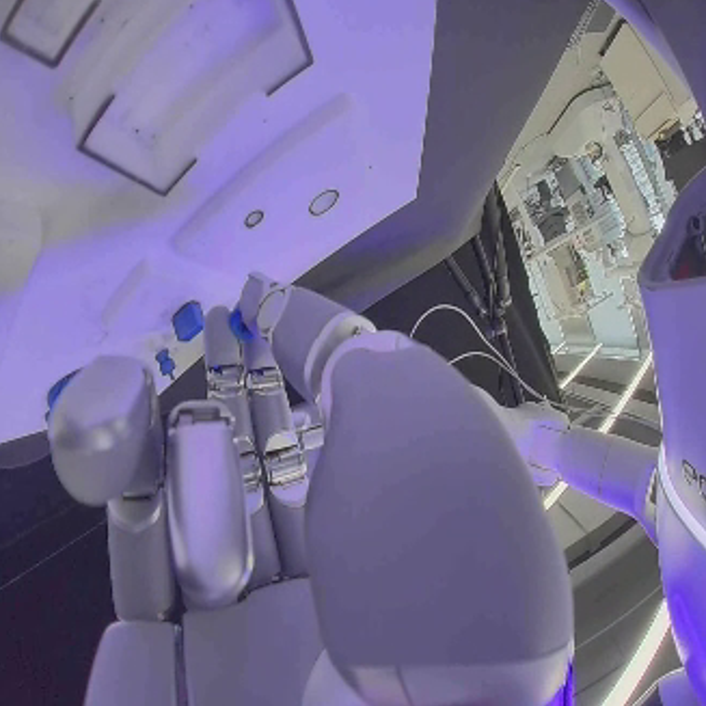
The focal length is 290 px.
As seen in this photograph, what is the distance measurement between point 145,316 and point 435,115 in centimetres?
22.5

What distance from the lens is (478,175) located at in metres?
0.307

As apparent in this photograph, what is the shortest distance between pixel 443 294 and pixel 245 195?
2.035ft

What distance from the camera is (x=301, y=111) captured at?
11.8 centimetres

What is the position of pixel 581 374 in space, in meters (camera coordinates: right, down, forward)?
(3.720, 0.157, 3.905)

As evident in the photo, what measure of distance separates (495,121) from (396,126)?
12.0 centimetres

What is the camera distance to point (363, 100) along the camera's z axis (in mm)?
132

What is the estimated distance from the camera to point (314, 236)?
23.0cm

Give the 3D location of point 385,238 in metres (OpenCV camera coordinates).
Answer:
(0.038, -0.108, 0.334)

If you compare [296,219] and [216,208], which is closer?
[216,208]

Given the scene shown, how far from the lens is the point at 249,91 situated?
0.080 metres

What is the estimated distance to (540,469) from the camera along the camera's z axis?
39.9cm

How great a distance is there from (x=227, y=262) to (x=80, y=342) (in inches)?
4.39

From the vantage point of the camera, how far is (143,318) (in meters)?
0.171

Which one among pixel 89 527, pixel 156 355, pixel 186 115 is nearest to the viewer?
pixel 186 115

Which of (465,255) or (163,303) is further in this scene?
(465,255)

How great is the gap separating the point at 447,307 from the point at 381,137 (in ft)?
1.852

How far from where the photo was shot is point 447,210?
36.2cm

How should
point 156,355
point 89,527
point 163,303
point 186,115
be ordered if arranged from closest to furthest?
point 186,115, point 163,303, point 156,355, point 89,527

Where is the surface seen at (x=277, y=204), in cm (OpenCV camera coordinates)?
(-4.4, -7.3, 16.4)

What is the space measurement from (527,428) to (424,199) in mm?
333

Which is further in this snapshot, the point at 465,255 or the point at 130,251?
the point at 465,255

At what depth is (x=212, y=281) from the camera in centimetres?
19.1
